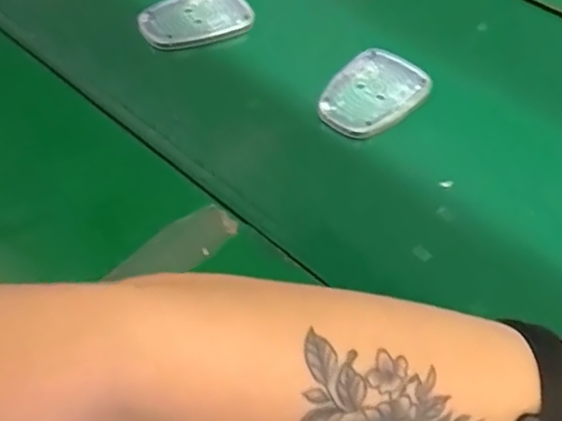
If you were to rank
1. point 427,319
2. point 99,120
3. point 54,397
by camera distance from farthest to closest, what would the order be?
point 99,120 → point 427,319 → point 54,397

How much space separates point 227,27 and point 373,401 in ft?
1.36

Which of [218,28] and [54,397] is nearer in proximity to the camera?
[54,397]

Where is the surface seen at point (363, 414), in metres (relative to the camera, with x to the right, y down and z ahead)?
(0.030, 0.072, 0.221)

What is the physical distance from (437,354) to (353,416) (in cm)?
4.0

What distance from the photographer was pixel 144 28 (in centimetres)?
53.4

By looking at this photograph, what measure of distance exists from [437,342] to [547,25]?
0.45 metres

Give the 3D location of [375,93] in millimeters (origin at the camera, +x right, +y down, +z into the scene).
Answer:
(80, -100, 502)

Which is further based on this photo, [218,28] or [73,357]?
[218,28]

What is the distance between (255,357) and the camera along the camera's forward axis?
8.11 inches

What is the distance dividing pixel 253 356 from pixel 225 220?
21.8 cm

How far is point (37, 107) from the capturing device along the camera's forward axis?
720 millimetres

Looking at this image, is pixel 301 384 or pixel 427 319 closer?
pixel 301 384

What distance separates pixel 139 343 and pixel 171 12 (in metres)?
0.43

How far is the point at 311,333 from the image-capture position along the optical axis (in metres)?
0.21

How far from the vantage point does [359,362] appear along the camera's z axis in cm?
21.6

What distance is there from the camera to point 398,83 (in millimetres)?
513

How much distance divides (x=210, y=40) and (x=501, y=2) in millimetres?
286

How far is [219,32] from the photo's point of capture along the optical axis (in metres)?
0.55

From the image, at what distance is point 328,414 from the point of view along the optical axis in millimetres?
217

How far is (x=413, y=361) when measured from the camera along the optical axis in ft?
0.74

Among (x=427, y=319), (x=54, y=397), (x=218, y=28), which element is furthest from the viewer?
(x=218, y=28)

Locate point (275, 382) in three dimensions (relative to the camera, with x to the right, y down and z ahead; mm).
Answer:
(-2, 57, 206)
